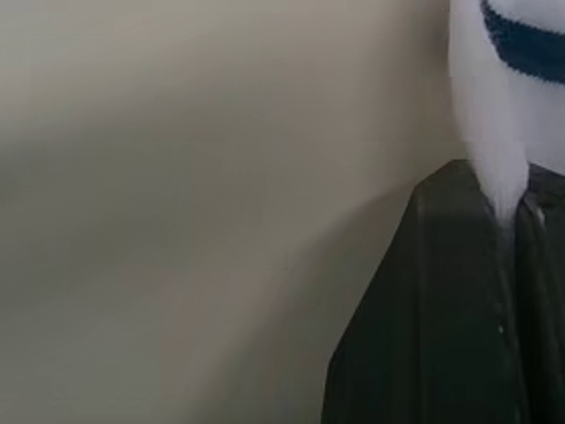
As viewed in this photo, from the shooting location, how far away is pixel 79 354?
0.300 ft

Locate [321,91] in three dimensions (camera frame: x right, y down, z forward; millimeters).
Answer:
(5, -15, 100)

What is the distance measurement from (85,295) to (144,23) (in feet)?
0.103

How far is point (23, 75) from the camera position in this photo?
0.093 metres

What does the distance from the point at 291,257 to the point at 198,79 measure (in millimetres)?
24

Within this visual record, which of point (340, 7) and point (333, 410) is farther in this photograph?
point (340, 7)

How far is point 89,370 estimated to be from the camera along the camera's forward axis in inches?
3.60

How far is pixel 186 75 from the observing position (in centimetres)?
9.7

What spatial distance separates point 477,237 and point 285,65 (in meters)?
0.039

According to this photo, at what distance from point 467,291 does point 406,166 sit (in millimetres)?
37

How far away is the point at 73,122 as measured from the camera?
9.4 cm

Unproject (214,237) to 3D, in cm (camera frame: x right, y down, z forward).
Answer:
(-0.8, 0.3, 9.6)

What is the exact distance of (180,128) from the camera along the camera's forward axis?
0.097 metres

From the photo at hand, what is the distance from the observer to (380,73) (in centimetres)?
10.1

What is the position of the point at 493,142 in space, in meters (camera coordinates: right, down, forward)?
(0.025, -0.008, 0.094)

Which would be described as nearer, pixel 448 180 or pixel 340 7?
pixel 448 180

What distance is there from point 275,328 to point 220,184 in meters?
0.018

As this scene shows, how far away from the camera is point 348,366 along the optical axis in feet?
0.212

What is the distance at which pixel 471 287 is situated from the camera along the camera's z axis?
66mm

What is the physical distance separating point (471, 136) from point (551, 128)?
0.010 meters
